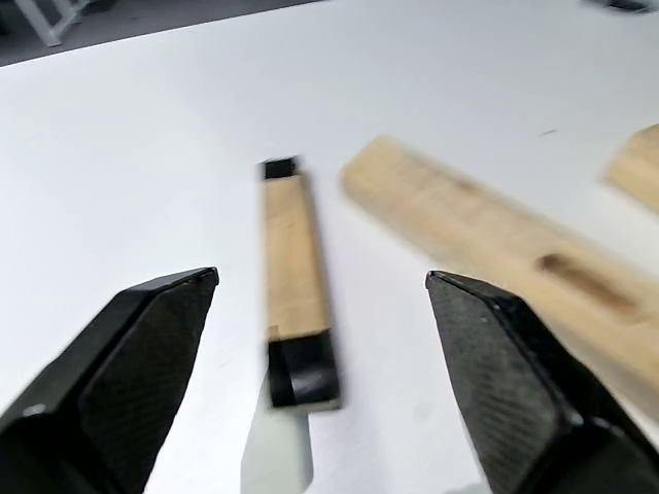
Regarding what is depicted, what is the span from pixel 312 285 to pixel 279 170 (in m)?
0.07

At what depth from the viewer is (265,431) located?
106 mm

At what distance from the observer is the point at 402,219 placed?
131mm

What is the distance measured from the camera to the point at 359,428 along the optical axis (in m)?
0.10

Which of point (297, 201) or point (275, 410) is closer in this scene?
point (275, 410)

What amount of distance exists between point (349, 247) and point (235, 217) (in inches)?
2.51

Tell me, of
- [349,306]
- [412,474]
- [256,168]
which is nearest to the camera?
[412,474]

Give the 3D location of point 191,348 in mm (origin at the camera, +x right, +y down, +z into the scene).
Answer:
(-37, 23, 83)

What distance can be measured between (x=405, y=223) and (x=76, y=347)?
4.39 inches

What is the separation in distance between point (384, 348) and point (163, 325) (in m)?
0.08

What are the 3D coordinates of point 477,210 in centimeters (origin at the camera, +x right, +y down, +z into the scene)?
(5.8, -2.1, 12.3)

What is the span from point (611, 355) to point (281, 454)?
105mm

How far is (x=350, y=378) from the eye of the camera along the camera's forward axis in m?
0.11

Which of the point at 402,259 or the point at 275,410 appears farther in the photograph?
the point at 402,259

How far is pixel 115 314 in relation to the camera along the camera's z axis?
0.207 ft

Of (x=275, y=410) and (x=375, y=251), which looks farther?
(x=375, y=251)

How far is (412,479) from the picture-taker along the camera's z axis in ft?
0.31

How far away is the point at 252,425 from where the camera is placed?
0.352 ft

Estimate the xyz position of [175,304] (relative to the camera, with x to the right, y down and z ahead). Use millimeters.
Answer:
(-38, 10, 76)

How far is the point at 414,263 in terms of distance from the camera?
138mm

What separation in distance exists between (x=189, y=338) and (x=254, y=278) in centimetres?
6.1

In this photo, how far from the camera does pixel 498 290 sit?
0.236 ft

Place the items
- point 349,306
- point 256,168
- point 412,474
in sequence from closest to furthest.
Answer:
1. point 412,474
2. point 349,306
3. point 256,168
